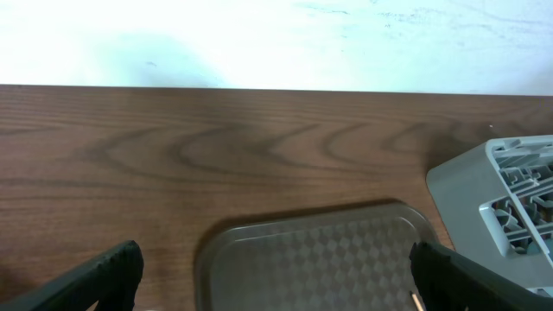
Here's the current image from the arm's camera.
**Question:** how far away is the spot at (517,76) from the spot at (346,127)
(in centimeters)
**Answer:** I get 36.6 centimeters.

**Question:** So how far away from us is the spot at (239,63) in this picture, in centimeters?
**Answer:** Depth: 37.7 centimeters.

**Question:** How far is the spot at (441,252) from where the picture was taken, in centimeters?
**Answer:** Estimated at 8.1 centimeters.

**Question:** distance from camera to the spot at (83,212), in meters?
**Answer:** Approximately 0.291 meters.

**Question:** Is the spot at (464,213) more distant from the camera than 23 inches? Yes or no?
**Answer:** No

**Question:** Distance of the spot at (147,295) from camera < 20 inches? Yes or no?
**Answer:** Yes

